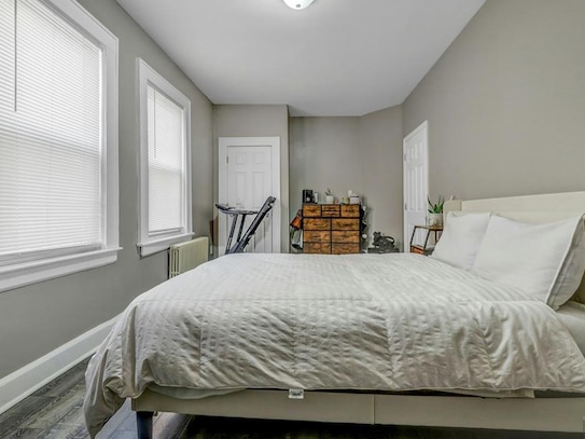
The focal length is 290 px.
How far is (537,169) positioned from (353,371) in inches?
67.8

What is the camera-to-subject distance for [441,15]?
241 cm

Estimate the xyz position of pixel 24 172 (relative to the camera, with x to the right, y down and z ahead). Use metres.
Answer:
(-1.46, -0.26, 1.69)

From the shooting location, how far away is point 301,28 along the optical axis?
2647 millimetres

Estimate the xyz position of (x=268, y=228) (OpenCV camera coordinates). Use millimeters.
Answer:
(-351, 133, 4551)

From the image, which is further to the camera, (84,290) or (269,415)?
(84,290)

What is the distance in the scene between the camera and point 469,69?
8.27 feet

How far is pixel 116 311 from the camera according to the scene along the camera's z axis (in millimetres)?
2402

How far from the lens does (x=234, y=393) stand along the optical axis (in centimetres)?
117

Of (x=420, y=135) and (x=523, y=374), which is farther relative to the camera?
(x=420, y=135)

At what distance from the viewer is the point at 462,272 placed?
62.2 inches

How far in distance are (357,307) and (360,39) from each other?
2662 mm

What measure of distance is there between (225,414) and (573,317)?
1392 mm

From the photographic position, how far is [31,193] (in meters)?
1.73

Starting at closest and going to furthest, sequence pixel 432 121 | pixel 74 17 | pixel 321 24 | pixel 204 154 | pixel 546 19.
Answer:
1. pixel 546 19
2. pixel 74 17
3. pixel 321 24
4. pixel 432 121
5. pixel 204 154

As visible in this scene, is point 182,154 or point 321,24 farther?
point 182,154

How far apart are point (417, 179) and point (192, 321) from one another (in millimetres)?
3601

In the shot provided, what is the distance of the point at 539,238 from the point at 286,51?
2773mm

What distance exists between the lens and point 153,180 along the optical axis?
3.01 meters

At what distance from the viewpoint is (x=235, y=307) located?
1.17m

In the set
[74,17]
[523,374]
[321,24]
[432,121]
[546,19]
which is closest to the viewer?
[523,374]

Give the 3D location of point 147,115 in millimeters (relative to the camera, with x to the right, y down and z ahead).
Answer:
(-1345, -963, 2822)

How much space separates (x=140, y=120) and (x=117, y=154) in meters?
0.50
